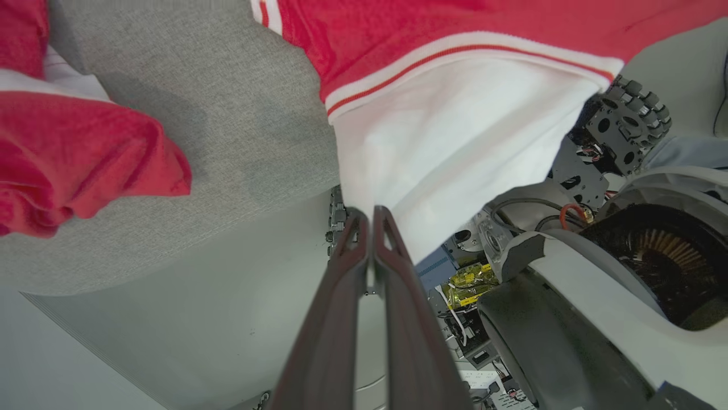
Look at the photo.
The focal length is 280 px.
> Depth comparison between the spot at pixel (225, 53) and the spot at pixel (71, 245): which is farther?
the spot at pixel (71, 245)
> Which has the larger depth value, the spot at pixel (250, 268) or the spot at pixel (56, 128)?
the spot at pixel (250, 268)
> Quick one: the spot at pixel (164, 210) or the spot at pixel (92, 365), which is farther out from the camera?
the spot at pixel (92, 365)
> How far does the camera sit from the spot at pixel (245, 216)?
roughly 23.6 cm
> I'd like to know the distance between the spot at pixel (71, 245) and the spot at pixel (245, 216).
roughly 13.3 cm
